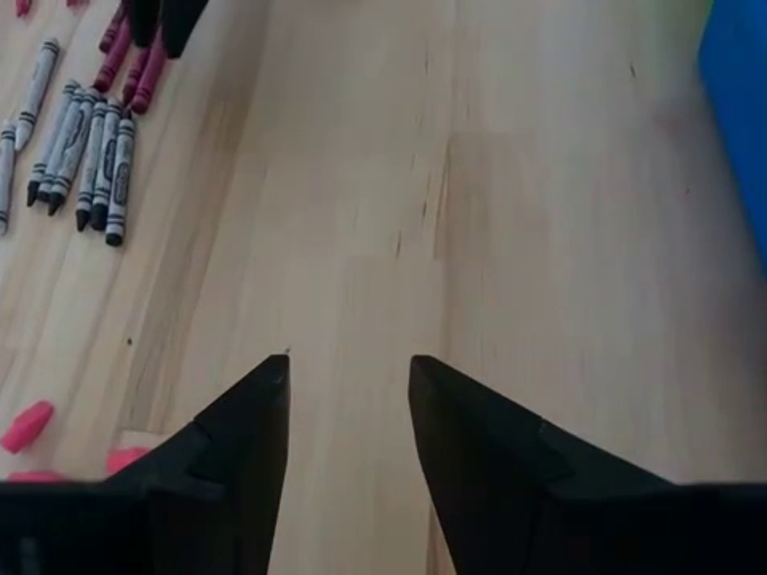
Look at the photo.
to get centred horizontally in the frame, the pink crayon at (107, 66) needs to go right.
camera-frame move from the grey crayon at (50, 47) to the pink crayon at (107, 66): 46 millimeters to the right, 21 millimeters down and 18 millimeters back
